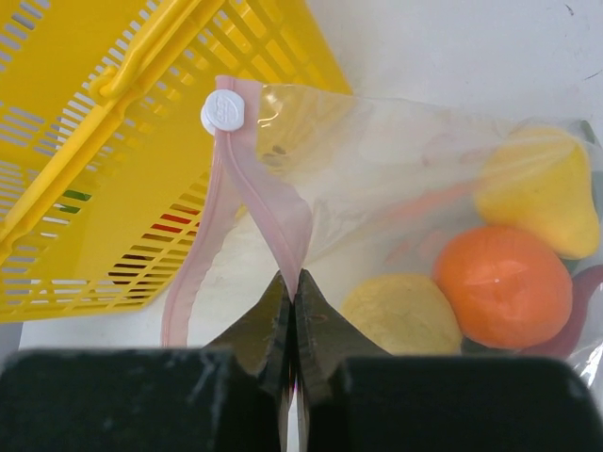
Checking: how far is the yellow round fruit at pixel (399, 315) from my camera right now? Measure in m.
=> 0.243
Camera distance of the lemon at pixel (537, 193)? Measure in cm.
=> 26.7
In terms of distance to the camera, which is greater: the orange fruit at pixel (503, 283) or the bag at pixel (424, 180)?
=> bag
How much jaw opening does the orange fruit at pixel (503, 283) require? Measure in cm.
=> 7.2
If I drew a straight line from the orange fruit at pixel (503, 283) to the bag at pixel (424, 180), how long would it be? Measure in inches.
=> 5.5
